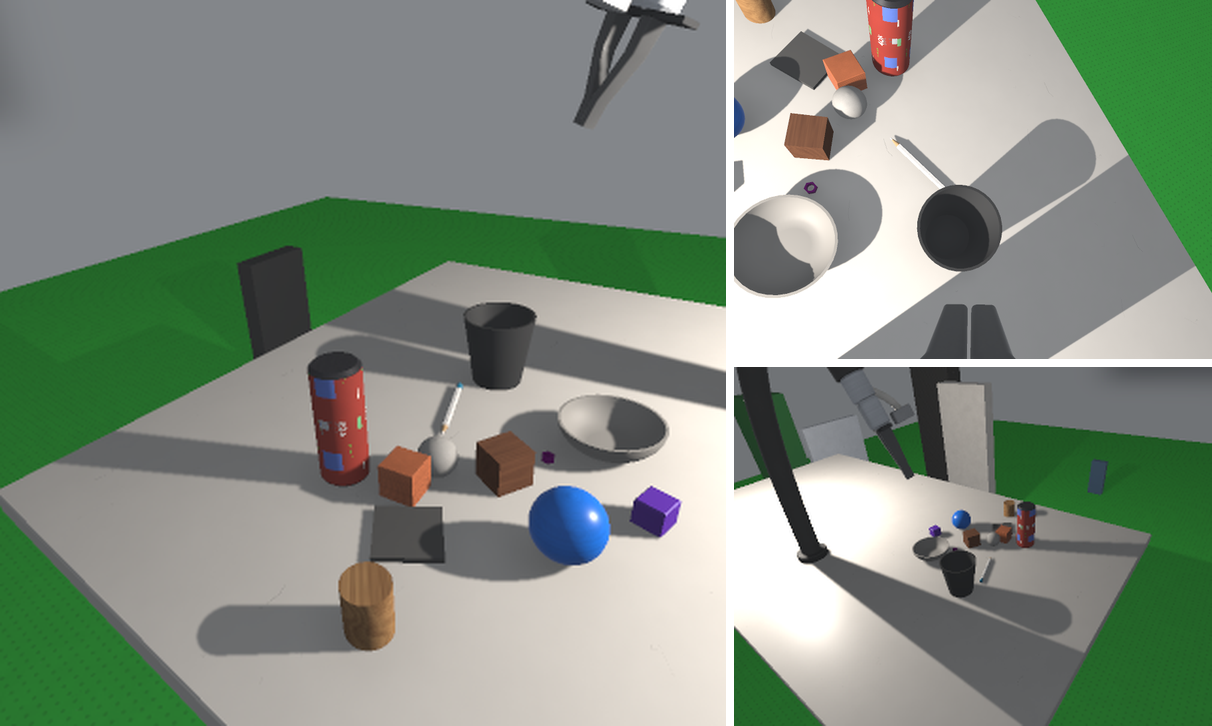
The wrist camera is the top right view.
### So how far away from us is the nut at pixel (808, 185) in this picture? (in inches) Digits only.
15.4

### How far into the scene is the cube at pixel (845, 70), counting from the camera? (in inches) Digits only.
16.1

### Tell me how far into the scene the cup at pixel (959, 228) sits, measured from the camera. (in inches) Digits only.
16.5

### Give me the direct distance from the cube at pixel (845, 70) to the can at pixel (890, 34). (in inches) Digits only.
3.1

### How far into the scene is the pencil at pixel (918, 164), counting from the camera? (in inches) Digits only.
16.8

